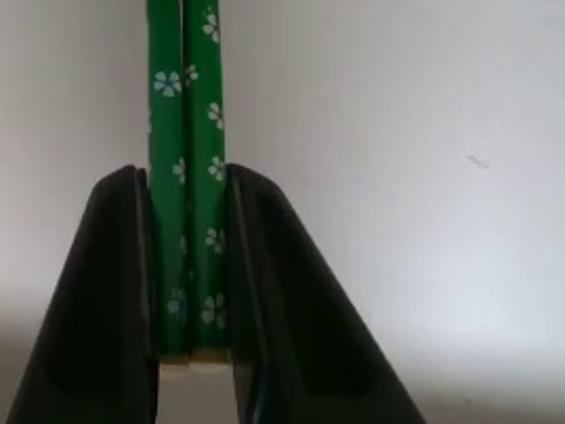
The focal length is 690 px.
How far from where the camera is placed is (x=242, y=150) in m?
0.25

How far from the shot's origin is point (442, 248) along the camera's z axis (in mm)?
270

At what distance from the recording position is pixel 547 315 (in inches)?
11.06

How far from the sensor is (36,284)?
0.26 m

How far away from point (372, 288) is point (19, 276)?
13.7 centimetres

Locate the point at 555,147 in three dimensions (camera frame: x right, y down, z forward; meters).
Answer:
(0.091, -0.022, 0.261)

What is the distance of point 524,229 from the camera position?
0.27 meters

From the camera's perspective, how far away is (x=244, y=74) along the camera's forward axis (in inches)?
9.57

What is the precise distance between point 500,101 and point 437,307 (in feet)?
0.26

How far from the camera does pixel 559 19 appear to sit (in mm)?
247

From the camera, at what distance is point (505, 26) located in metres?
0.25

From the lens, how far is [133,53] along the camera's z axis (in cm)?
23.7

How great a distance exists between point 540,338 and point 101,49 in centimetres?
19.5

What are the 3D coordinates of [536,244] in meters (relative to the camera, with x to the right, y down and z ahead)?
(0.088, 0.011, 0.272)

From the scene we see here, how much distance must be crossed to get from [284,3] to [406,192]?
0.264ft

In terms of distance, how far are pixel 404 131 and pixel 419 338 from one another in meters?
0.08

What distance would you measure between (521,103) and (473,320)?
8.2 cm

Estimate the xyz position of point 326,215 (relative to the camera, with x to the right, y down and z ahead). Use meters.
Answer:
(0.015, 0.001, 0.262)
